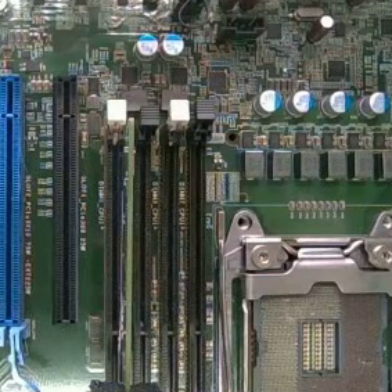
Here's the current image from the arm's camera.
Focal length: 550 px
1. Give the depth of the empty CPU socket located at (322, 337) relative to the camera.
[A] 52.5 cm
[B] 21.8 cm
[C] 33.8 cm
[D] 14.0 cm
[B]
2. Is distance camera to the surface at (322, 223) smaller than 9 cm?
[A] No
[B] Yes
[A]
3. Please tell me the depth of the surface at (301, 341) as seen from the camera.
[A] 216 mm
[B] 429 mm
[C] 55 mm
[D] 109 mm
[A]
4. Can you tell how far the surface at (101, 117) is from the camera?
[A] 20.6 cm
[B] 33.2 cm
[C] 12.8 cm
[A]
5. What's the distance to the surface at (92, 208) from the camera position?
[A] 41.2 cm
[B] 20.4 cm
[B]
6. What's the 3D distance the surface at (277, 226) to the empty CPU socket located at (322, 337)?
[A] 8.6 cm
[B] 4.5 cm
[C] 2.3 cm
[B]
